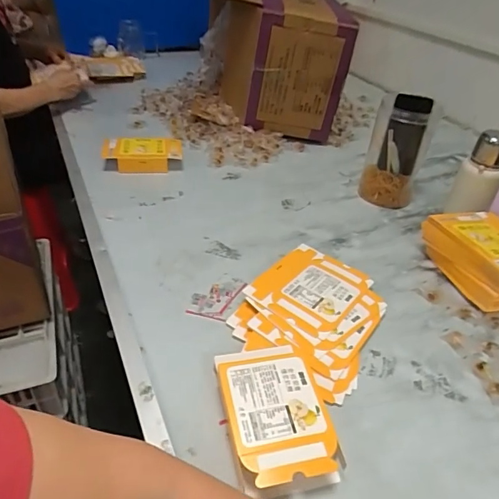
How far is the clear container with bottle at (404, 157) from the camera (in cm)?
88.1
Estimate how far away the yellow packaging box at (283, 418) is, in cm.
46.9
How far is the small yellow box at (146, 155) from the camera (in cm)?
94.6
